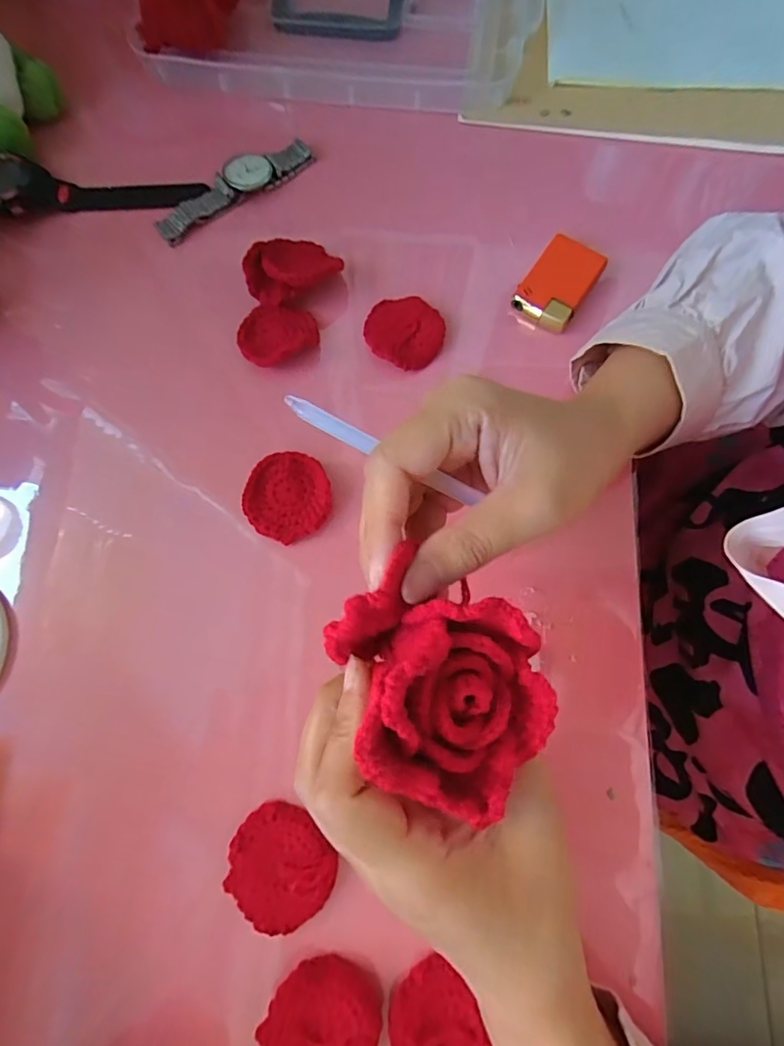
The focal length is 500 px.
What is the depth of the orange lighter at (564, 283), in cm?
31.3
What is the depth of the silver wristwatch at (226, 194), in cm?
34.0
